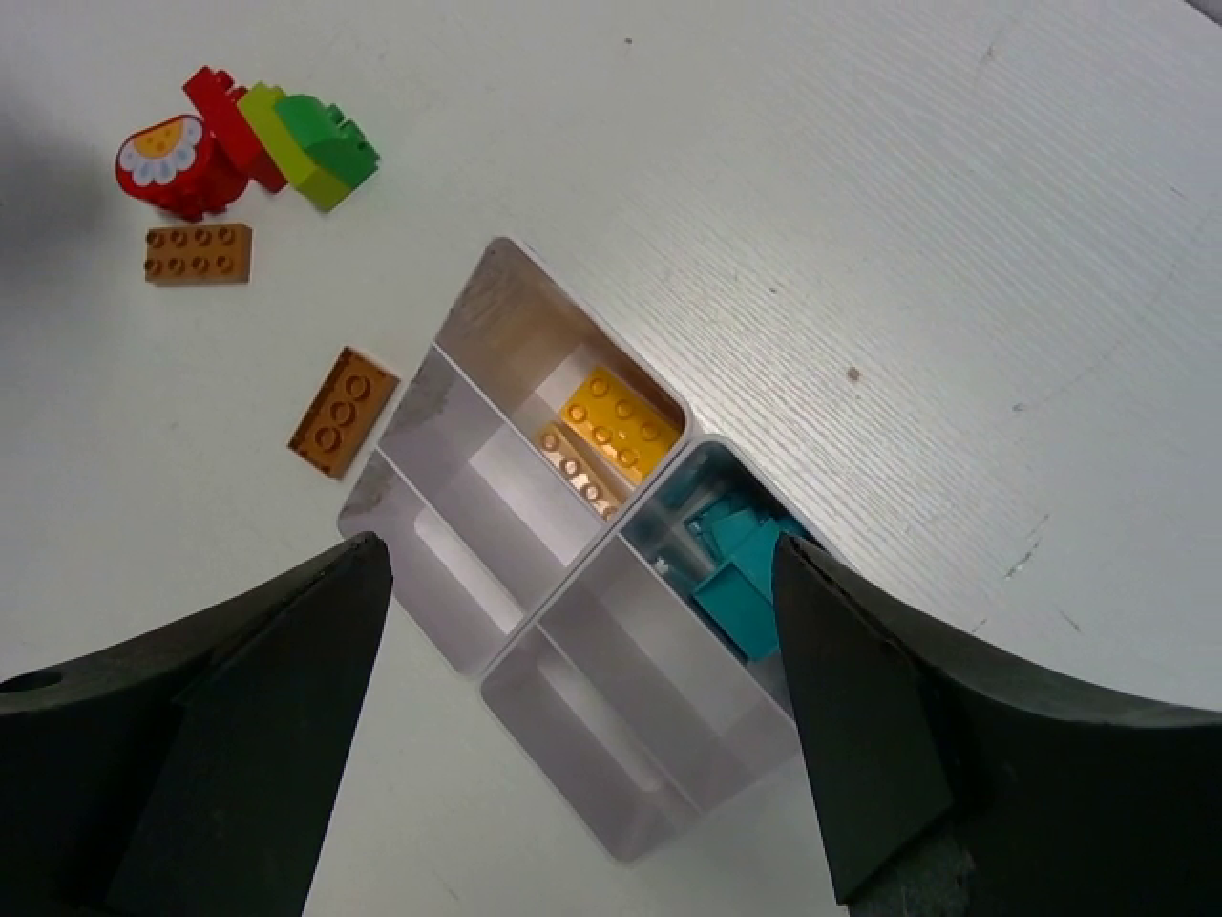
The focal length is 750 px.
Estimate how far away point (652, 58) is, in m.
0.38
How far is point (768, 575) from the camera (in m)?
0.24
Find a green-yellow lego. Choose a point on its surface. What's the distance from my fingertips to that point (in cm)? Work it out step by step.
Where the fingertips would meet: pixel (579, 553), depth ≈ 14.9 cm
Green-yellow lego: pixel (308, 176), depth ≈ 38.6 cm
Ahead = object depth - fingertip depth = 38.6 - 14.9 = 23.7 cm
Right of the fingertips ≈ -15.1 cm
Down from the fingertips ≈ -16.9 cm
Total distance = √(ahead² + right² + down²) = √(23.7² + (-15.1)² + (-16.9)²) = 32.8 cm
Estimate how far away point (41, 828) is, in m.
0.06
